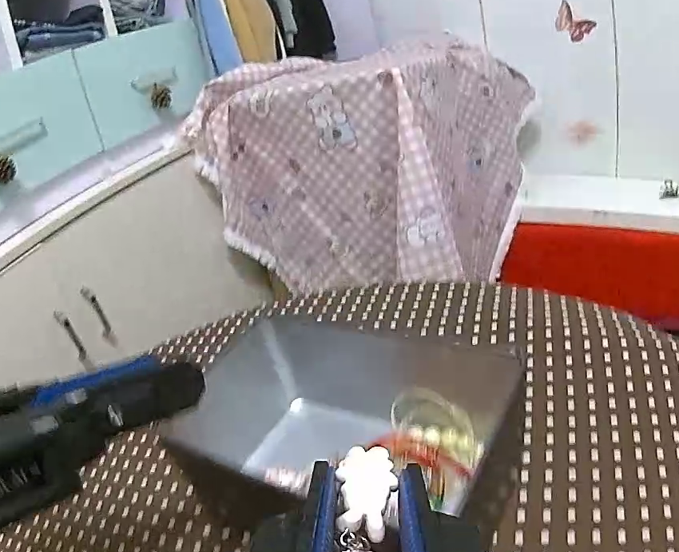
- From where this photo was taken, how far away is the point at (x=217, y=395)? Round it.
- 23cm.
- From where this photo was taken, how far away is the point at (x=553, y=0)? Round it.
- 117cm.
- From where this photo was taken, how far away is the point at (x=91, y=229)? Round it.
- 80cm.
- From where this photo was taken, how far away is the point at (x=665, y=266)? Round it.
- 106cm.
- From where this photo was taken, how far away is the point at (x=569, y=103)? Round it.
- 130cm.
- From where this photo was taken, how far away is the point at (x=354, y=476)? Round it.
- 12cm.
